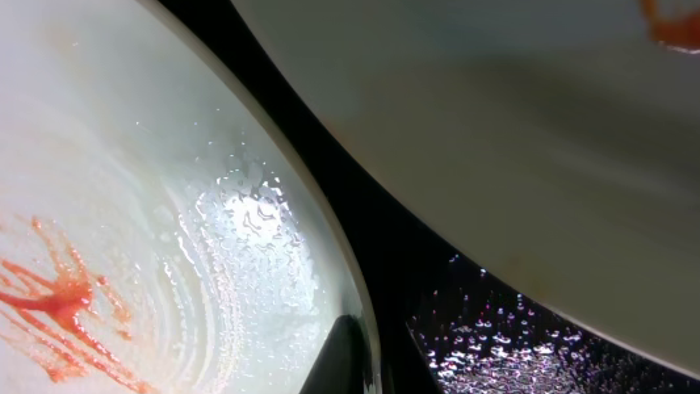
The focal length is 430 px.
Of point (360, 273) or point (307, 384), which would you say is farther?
point (360, 273)

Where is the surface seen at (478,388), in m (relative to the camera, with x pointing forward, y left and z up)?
(0.105, -0.032, -0.047)

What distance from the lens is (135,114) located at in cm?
8.9

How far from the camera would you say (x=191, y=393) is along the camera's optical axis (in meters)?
0.12

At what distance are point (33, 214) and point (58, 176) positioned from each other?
15mm

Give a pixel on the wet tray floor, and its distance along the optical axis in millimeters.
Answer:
(519,364), 98 millimeters

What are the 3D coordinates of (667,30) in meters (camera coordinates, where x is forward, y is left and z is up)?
(0.058, -0.044, 0.023)

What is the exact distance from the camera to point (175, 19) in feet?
0.26

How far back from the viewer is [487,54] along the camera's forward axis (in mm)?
65

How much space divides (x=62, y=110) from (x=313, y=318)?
0.07 m

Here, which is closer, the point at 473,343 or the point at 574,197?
the point at 574,197

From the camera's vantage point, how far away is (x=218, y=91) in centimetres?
8.3

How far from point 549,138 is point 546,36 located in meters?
0.02

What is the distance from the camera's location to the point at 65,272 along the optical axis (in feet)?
0.37

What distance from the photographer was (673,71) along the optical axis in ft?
0.20

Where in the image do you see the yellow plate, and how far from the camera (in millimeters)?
(535, 128), 70 millimeters

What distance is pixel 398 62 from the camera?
0.07m

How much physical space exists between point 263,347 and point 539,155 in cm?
8.1
